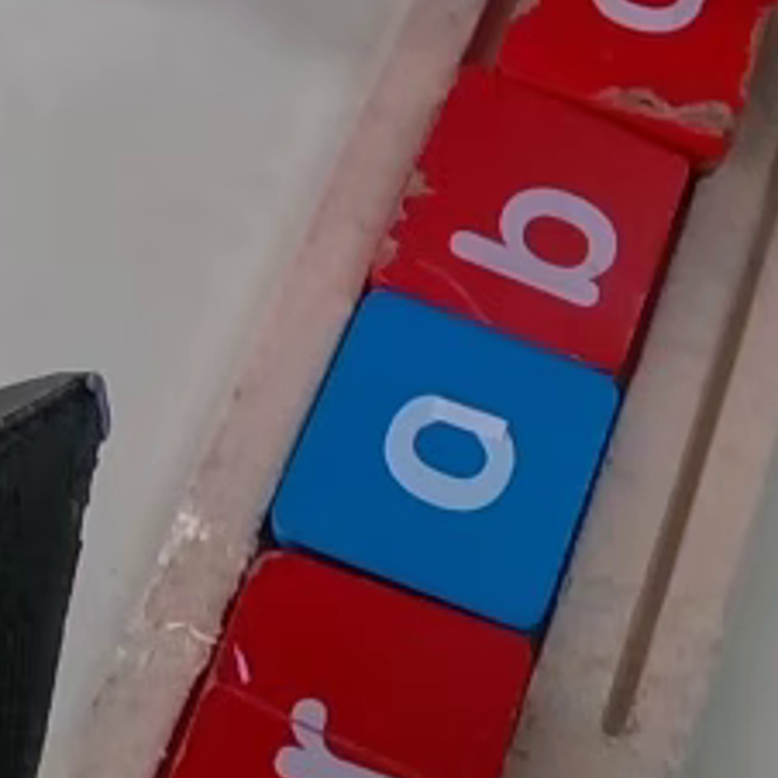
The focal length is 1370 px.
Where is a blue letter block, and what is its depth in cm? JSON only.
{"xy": [452, 442], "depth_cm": 14.6}
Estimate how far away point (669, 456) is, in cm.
15.6
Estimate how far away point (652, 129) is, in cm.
16.6
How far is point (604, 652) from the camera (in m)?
0.146
